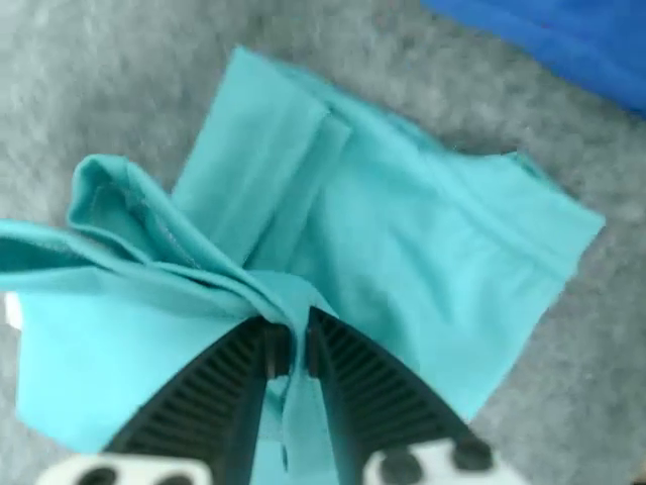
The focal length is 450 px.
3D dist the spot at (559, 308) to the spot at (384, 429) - 15 centimetres
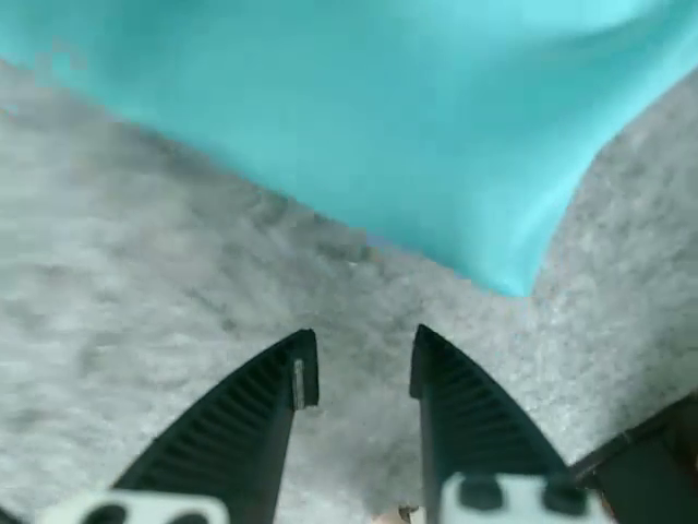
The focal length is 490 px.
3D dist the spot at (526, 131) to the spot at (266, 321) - 10 centimetres
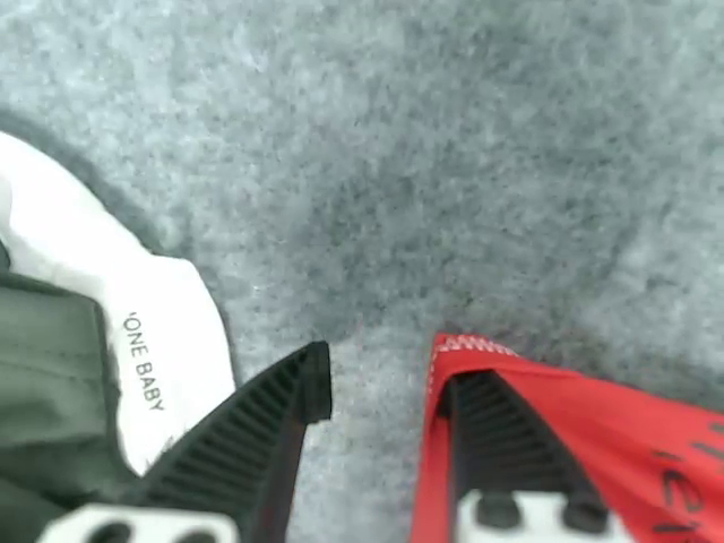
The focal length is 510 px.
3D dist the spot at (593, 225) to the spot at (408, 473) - 9 centimetres
